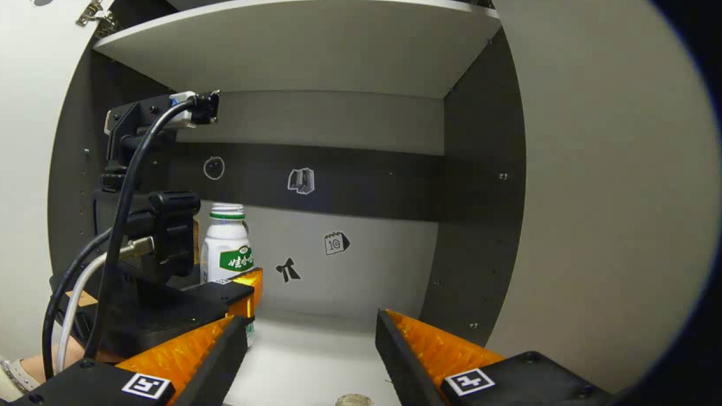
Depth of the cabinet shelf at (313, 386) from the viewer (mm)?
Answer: 259 mm
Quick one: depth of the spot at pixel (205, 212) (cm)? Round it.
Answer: 43 cm
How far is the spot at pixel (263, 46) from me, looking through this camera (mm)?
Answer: 277 mm
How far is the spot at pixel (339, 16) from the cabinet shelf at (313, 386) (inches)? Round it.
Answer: 18 in
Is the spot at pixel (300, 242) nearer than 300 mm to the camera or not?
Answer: No
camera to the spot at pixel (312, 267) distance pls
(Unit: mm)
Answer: 438 mm
